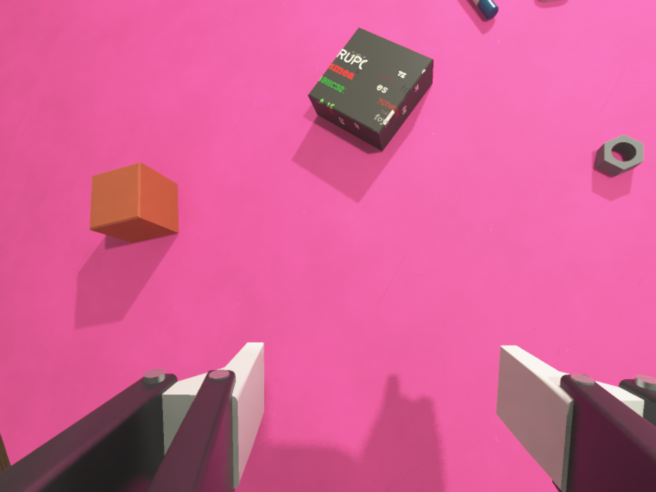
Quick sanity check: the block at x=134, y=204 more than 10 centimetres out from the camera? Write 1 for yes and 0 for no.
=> 1
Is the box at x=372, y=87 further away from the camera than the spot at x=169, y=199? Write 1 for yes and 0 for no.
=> 0
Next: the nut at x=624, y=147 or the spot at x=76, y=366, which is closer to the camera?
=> nut at x=624, y=147
